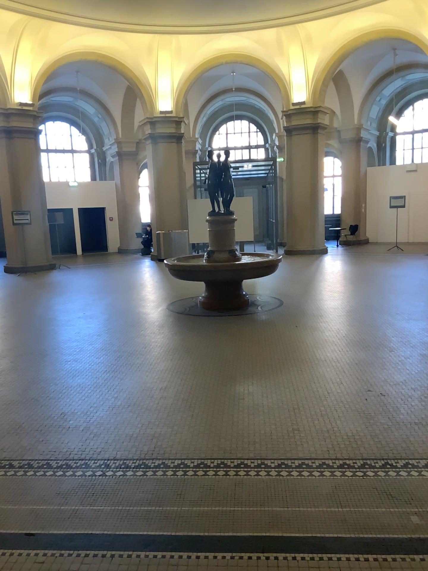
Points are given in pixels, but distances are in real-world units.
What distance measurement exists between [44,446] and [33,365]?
1.82 meters

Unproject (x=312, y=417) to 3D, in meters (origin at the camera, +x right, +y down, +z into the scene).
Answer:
(0.73, 1.02, 3.51)

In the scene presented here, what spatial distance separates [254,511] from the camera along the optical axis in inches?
96.4

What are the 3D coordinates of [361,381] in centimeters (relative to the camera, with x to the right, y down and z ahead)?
(130, 90, 417)

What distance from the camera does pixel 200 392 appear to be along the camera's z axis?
4121 millimetres

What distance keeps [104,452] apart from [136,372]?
1.58 m

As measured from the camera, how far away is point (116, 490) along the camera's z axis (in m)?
2.68

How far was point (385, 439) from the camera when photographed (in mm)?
3111

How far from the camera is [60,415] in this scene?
3.73 m

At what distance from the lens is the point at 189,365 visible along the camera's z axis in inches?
191

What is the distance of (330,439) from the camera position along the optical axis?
315 cm

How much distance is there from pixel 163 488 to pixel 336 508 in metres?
0.96

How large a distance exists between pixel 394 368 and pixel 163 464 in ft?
8.32

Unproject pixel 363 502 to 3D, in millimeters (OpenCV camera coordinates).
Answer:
(789, 1168, 2484)

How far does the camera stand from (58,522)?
2416 millimetres

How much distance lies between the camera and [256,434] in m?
3.28
